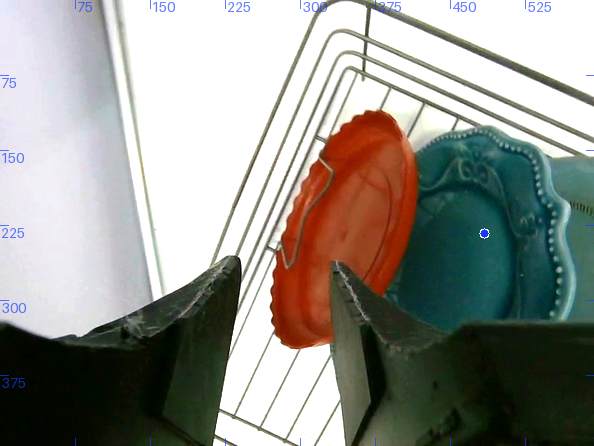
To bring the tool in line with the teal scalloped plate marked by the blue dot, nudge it right.
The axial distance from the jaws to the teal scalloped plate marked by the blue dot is 46 millimeters.
